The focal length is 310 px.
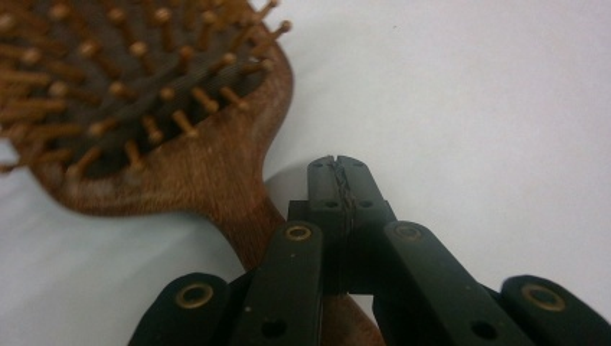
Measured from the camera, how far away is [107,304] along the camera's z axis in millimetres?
94

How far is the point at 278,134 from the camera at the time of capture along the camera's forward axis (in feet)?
0.374

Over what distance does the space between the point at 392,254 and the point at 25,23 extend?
0.309ft

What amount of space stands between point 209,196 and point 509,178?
0.116 meters

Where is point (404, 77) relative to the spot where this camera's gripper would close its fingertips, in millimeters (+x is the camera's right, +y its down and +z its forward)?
(31, -47, 14)

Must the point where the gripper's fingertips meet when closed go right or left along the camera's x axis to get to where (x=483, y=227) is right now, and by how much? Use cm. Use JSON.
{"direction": "right", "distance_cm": 5.8}

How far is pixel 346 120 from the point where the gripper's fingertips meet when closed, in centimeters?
2.9

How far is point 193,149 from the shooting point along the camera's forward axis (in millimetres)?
78

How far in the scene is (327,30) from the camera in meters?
0.127

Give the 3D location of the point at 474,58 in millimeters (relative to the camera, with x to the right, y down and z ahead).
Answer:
(74, -50, 135)

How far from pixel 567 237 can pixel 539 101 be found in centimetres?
5.8

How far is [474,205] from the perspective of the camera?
0.120 metres

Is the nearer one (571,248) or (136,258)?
(136,258)

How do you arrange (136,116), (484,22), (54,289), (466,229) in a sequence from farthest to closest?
1. (484,22)
2. (466,229)
3. (54,289)
4. (136,116)

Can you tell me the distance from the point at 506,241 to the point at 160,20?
0.135 m

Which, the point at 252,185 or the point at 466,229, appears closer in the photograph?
the point at 252,185

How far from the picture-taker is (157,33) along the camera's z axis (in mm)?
74

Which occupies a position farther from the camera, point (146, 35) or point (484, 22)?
point (484, 22)

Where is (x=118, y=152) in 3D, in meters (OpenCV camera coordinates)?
(-0.044, -0.005, 0.074)

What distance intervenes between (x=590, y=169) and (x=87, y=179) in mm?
183

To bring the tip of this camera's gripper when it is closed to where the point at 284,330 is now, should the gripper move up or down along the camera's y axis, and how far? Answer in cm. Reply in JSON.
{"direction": "down", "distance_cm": 1.6}

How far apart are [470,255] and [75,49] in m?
0.136

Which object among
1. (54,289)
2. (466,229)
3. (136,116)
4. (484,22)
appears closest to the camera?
(136,116)

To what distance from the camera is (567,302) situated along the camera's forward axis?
5.4cm

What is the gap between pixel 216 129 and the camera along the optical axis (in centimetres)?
8.0

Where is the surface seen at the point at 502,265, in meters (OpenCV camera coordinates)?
(0.074, 0.035, 0.117)

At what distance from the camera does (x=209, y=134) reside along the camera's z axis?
0.079 meters
